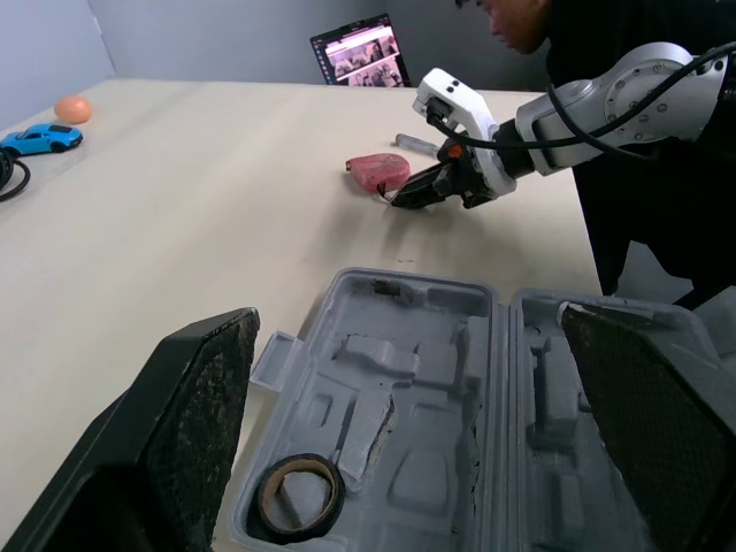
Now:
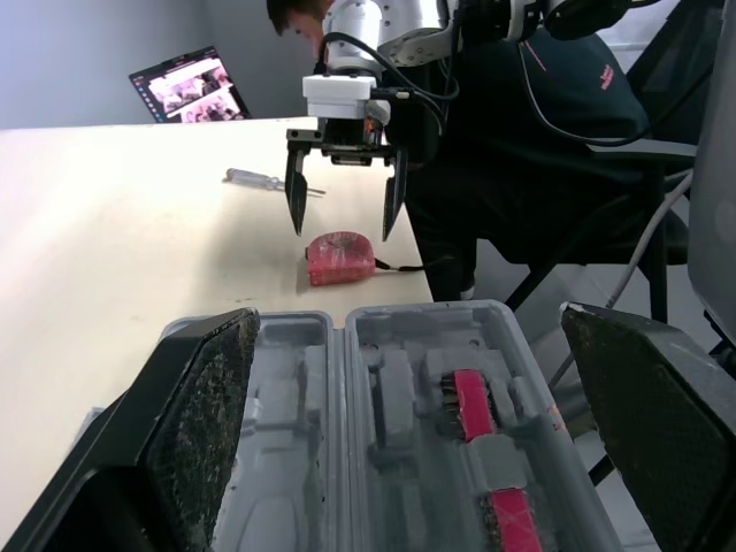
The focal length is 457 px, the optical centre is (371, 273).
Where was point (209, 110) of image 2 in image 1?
[375, 76]
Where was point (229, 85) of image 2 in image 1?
[396, 54]
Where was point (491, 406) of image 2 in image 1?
hidden
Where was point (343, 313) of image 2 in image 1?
[509, 290]
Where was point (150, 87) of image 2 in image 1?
[326, 51]
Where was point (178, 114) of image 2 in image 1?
[347, 78]
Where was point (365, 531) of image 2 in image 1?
[520, 506]
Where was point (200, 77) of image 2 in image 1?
[371, 44]
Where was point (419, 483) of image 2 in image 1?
[578, 475]
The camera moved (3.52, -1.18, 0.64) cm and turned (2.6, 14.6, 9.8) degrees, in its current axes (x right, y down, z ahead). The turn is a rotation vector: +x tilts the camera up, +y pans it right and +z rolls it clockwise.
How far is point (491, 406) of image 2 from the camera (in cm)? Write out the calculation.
Same point in image 1: hidden, so can't triangulate
Depth by eye ≈ 26.3 cm
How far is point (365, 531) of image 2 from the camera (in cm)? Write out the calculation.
Same point in image 1: (520, 506)
Lens distortion: small
Without the rotation = (520, 506) rotated by (-2.6, -14.6, -9.8) degrees = (438, 500)
Shift in x = 438 - 365 = 73 px
Pixels from centre = 438 - 371 = 67 px
Depth = (focal length × move right - pixels from centre × move ahead) / shift = (457 × 3.52 - 67 × 0.64) / 73 = (1608.64 - 42.88) / 73 = 1565.76 / 73 = 21.4 cm
